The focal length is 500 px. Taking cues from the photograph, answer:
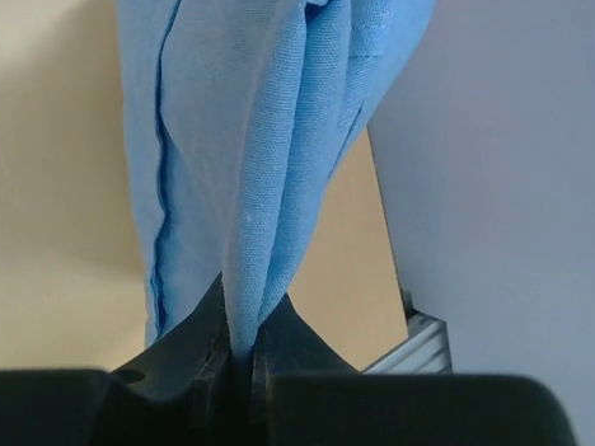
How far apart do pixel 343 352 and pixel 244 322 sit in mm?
455

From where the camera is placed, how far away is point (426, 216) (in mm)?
489

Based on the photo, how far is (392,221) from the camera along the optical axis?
0.539m

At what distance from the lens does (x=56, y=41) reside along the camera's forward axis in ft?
1.030

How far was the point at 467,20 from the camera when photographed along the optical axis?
352 mm

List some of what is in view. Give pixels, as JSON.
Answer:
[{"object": "blue shirt", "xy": [240, 123]}]

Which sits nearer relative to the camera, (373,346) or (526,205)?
(526,205)

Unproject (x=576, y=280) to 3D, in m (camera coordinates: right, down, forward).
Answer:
(0.206, 0.042, 0.382)

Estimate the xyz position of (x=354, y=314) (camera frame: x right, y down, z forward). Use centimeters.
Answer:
(5.8, 9.5, 52.9)

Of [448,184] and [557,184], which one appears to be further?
[448,184]

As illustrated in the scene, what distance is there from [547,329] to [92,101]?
40.1cm

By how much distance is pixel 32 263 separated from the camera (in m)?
0.337

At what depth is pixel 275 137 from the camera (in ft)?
0.290

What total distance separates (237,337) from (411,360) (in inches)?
21.11

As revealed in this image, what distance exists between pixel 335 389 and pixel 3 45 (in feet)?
1.130

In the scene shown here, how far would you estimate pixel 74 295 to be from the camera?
35.8 centimetres

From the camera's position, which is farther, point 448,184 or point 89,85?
point 448,184

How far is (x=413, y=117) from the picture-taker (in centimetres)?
43.8
